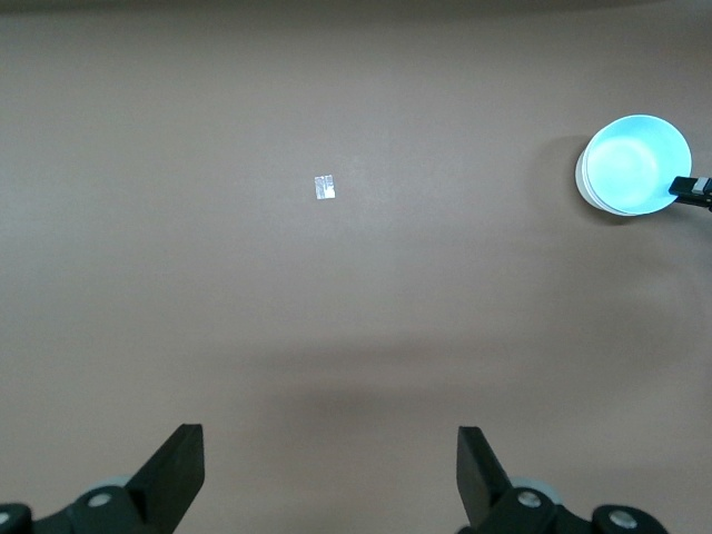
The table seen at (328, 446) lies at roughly sixty centimetres from the camera.
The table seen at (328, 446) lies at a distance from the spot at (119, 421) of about thirty centimetres.
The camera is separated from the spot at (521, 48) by fifty-six centimetres.
